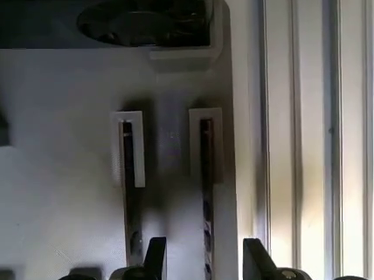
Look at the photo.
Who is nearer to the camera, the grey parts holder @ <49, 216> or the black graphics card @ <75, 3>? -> The black graphics card
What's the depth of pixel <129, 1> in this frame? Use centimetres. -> 10.9 cm
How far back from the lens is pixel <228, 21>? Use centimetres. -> 17.9 cm
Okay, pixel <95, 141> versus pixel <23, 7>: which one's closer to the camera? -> Pixel <23, 7>
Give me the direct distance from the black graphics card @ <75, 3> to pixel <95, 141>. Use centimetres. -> 8.3 cm
